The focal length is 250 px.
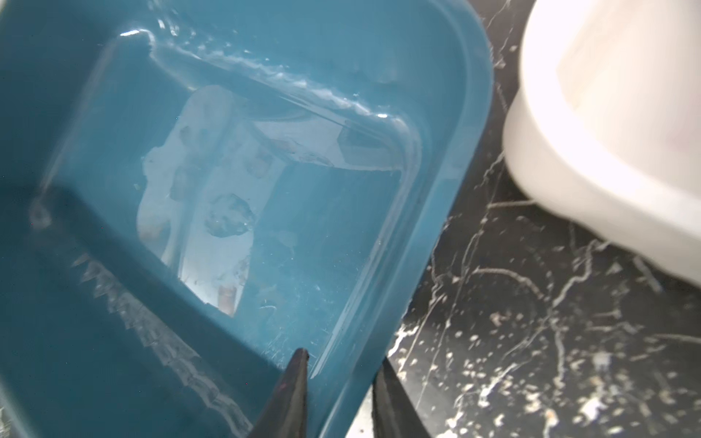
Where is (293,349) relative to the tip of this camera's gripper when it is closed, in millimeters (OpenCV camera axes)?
(-30, 24, 59)

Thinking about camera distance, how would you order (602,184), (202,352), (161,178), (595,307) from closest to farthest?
(602,184) < (595,307) < (202,352) < (161,178)

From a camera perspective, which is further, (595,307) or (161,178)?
(161,178)

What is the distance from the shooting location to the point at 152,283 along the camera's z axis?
0.607 feet

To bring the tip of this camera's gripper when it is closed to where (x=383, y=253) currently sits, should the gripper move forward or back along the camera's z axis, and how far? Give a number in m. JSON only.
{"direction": "forward", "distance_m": 0.052}

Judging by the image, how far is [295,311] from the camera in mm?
156

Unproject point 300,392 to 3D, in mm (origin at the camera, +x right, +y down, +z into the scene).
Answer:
(-12, 48, 74)

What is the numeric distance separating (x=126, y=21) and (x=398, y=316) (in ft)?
0.990

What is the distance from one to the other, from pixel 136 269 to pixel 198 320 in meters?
0.068

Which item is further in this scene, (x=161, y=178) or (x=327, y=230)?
(x=161, y=178)

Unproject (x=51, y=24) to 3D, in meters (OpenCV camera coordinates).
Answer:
(-0.223, -0.142, 0.189)

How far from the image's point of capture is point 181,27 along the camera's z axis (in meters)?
0.192

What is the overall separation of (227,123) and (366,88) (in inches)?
4.04

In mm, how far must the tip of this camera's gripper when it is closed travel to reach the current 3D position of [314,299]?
61

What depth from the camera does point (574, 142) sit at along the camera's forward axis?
72 millimetres

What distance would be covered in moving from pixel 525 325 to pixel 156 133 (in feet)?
0.920

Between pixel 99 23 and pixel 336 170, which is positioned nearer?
pixel 336 170

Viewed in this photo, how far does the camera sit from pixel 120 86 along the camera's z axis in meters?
0.213

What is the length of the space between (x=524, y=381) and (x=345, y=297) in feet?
0.329

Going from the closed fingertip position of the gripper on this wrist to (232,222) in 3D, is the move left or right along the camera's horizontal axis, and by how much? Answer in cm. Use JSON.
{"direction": "left", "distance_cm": 7.6}

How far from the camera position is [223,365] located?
0.164 m

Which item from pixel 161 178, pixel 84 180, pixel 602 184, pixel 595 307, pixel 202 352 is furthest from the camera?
pixel 84 180

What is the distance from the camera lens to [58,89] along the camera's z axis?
0.207m

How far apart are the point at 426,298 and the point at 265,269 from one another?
0.337 ft

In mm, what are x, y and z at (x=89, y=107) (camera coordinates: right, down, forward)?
(-224, -96, 219)

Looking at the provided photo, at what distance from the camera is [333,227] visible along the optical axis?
15.4 cm

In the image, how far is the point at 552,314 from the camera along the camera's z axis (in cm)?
12.7
